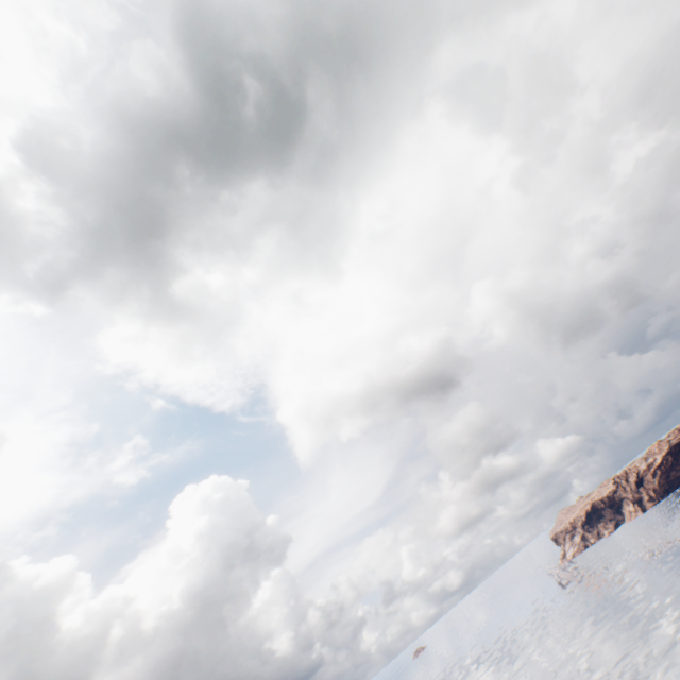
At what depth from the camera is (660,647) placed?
59.6 metres

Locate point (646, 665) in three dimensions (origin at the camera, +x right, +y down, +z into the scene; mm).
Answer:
(52375, 55643, 58094)

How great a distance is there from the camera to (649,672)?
56.1m

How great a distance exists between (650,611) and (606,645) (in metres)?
11.9

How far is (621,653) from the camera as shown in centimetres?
6644

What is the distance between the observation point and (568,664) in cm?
7788

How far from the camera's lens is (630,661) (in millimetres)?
62281

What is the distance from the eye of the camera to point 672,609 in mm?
67000

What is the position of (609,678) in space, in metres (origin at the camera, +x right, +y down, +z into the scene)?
(49.54, 62.24, 62.53)

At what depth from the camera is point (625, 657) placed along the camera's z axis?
64562 mm

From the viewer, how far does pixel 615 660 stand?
65875 millimetres

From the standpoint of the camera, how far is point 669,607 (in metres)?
68.2

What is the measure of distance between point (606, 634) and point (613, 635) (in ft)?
11.9

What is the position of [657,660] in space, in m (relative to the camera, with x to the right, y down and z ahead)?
(53.43, 53.97, 57.28)
